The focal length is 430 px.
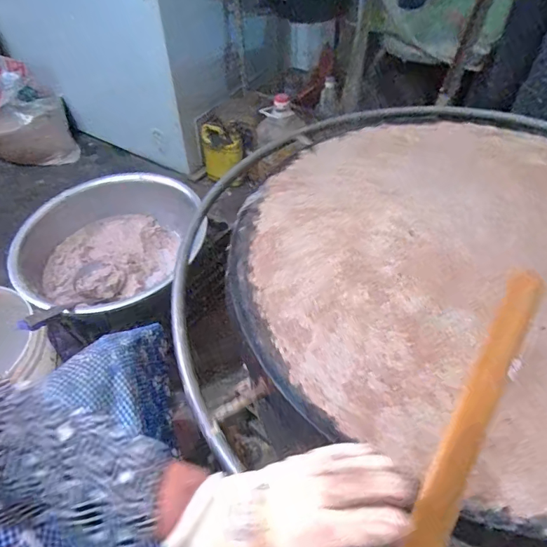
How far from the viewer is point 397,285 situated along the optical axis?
0.56 metres

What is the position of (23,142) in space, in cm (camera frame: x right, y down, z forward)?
(-113.5, -59.4, 181.0)

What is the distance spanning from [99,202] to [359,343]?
0.79 meters

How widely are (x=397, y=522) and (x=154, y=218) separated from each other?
893 mm

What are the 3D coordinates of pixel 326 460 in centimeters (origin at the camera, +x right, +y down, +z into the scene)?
(3.7, 13.6, 32.7)

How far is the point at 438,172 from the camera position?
70.2 cm

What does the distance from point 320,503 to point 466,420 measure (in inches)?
4.99

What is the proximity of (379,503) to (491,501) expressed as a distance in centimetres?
19.2

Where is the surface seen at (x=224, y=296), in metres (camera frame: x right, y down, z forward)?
(-0.065, 0.029, 0.557)

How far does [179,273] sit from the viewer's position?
1.987ft

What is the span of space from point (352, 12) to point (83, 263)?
3.131 ft

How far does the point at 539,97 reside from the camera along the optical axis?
1111mm

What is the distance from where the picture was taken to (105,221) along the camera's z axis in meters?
1.03

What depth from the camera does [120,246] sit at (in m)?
0.98

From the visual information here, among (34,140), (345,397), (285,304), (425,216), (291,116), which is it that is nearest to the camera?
(345,397)

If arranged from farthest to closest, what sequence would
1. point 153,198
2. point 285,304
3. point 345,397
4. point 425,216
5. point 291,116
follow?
point 291,116
point 153,198
point 425,216
point 285,304
point 345,397

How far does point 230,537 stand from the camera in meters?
0.30

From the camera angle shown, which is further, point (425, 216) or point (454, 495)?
point (425, 216)

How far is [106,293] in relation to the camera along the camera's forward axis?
86.7 cm

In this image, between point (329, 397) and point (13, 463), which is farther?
point (329, 397)

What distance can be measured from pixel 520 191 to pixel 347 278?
315mm

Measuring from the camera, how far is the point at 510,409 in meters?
0.47

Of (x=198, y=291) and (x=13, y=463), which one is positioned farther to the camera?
(x=198, y=291)
